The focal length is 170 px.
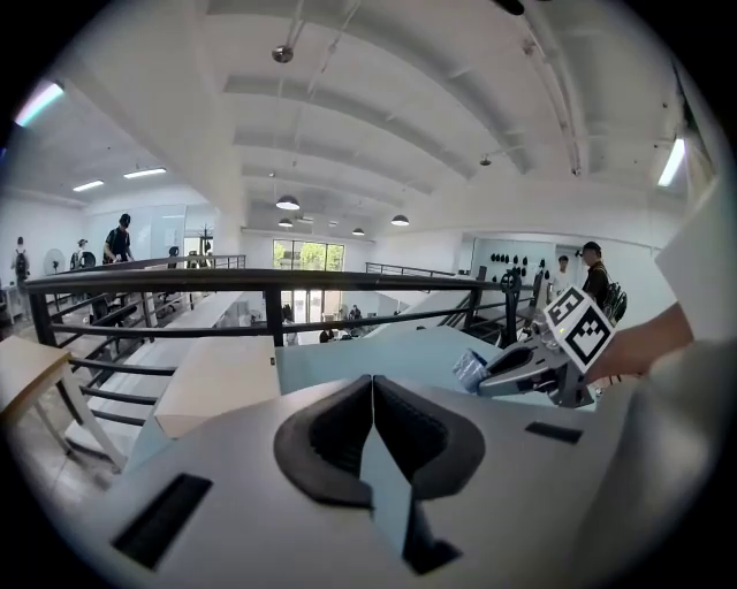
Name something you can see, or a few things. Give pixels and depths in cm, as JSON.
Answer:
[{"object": "tape", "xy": [469, 369], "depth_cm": 23.5}]

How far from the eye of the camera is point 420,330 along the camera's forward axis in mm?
883

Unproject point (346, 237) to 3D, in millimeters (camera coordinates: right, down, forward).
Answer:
(-844, -2082, 6256)

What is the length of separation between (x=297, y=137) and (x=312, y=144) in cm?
42.9

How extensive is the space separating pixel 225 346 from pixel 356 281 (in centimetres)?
52.9

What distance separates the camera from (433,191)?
16.568ft

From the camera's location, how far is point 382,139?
3.024m

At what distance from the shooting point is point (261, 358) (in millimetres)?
383

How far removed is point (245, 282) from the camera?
53.1cm

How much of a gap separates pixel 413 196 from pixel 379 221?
1.637m

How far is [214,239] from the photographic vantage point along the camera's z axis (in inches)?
131.23

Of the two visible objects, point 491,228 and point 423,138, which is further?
point 491,228

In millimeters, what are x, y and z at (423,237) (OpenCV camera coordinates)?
(1850, -1908, 5626)

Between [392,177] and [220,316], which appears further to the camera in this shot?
[392,177]

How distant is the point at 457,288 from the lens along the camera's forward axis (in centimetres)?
114.1

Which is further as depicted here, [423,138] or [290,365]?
[423,138]

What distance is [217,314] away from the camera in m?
2.907

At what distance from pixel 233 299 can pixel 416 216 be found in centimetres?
634.0
